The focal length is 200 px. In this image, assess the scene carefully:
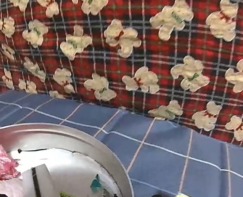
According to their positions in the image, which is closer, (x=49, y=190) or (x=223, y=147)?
(x=49, y=190)

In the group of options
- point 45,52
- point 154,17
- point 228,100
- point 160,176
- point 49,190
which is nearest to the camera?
point 49,190

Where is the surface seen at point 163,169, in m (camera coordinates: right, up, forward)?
(0.073, -0.114, 0.311)

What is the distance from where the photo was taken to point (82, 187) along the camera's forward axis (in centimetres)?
24.8

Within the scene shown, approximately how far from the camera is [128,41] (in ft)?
1.253

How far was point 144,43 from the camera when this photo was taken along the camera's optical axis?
0.374 meters

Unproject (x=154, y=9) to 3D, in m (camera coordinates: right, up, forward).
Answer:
(0.065, 0.164, 0.336)

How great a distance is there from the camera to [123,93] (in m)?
0.446

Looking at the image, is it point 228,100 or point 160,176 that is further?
point 228,100

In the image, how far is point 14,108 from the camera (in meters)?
0.458

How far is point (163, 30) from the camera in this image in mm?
351

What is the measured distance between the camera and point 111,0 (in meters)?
0.349

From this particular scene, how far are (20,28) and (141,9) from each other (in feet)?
0.972

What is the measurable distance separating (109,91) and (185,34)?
8.41 inches

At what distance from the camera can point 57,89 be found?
51.6 cm

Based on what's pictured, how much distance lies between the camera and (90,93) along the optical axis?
47.5 cm

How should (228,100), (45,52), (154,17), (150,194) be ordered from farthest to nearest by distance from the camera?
1. (45,52)
2. (228,100)
3. (154,17)
4. (150,194)

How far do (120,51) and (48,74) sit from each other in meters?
0.211

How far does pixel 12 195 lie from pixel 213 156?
1.151 ft

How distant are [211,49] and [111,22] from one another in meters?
0.194

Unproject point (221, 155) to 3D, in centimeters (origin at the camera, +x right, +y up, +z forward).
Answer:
(20.7, -10.1, 35.8)

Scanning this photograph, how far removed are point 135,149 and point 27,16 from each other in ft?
1.259

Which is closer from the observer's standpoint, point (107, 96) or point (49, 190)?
point (49, 190)
